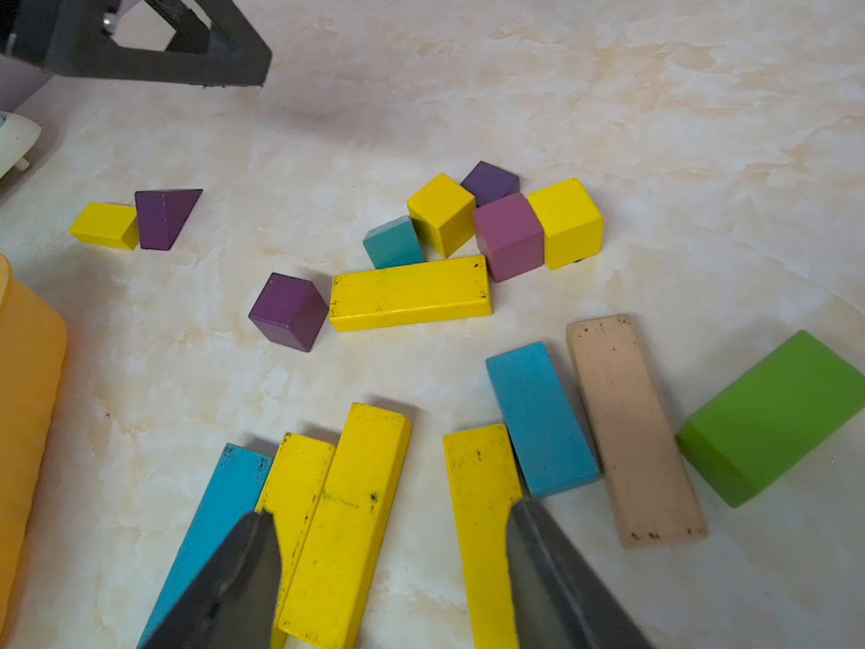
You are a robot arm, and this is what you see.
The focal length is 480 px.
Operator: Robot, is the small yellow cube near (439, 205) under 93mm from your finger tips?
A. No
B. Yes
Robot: A
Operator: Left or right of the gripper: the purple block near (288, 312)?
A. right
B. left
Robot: B
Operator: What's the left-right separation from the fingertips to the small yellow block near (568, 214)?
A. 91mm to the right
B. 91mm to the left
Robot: A
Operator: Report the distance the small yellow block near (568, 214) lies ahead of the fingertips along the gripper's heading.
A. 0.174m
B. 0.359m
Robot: A
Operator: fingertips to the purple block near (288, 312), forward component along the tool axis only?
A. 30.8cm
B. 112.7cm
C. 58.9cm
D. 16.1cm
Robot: D
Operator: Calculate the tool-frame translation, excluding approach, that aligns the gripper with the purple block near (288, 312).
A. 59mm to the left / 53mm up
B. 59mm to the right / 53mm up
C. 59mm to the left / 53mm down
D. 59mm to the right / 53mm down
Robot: C
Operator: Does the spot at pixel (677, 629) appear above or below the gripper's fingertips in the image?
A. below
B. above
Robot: A
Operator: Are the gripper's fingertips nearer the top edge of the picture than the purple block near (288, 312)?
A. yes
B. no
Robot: B
